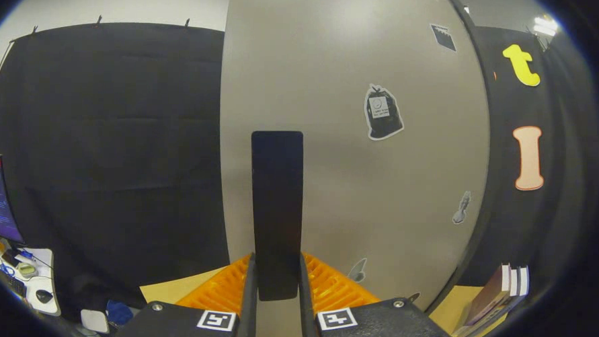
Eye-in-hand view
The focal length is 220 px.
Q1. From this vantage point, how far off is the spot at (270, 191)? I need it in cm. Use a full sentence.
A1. The spot at (270, 191) appears at a camera distance of 12.9 cm.

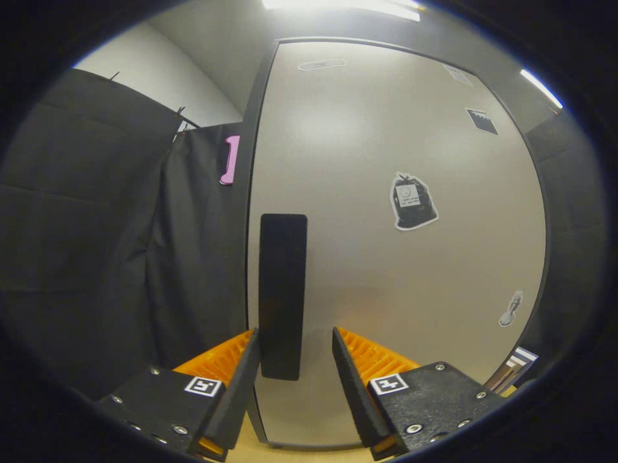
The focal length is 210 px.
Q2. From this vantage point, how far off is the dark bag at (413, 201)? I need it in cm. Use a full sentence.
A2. The dark bag at (413, 201) appears at a camera distance of 15.6 cm.

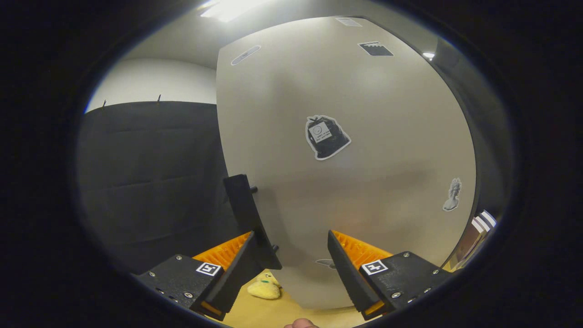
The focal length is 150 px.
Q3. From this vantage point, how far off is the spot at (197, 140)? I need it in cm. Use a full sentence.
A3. The spot at (197, 140) appears at a camera distance of 84.5 cm.

